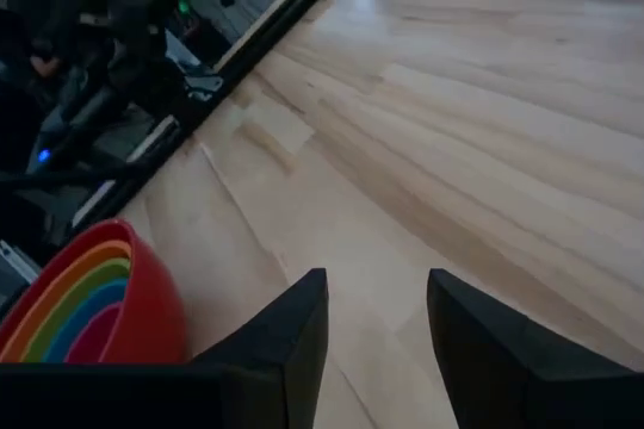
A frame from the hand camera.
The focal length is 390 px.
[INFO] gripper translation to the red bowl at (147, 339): 164 mm left, 145 mm down, 158 mm forward
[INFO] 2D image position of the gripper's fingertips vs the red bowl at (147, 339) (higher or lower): higher
